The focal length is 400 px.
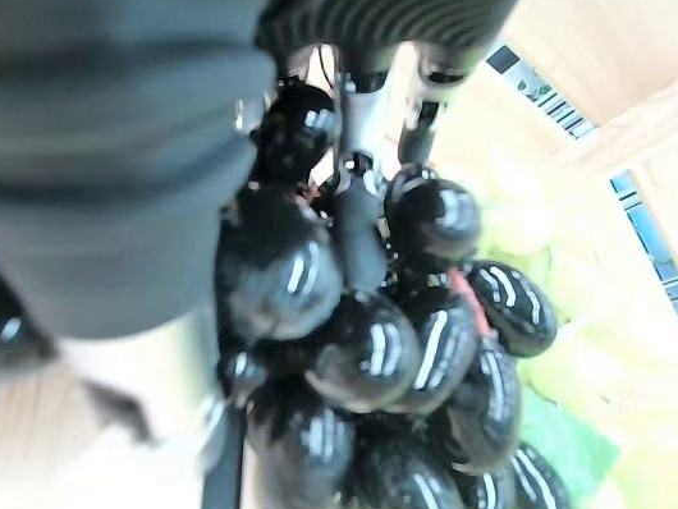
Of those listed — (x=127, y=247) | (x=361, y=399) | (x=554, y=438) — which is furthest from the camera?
(x=554, y=438)

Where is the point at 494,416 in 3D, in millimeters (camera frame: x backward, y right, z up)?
(-86, 32, -34)

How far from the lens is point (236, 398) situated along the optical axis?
9.1 centimetres

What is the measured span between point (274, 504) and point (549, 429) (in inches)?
4.63

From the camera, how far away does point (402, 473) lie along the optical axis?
7.8 cm

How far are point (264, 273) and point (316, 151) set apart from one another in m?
0.038

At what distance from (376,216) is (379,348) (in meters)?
0.040

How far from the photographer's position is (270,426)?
0.268ft

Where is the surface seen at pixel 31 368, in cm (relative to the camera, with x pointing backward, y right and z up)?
(-7.0, -5.7, -2.1)

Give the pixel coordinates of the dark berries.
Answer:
[384, 377]

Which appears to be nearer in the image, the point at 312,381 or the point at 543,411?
the point at 312,381

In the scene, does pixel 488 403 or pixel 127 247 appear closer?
pixel 127 247

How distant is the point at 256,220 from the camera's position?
0.252 ft

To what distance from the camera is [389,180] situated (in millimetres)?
123

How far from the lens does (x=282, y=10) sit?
6.2 cm

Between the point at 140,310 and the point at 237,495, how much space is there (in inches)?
3.07

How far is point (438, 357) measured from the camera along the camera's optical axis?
0.083m

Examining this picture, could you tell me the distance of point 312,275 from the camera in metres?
0.074
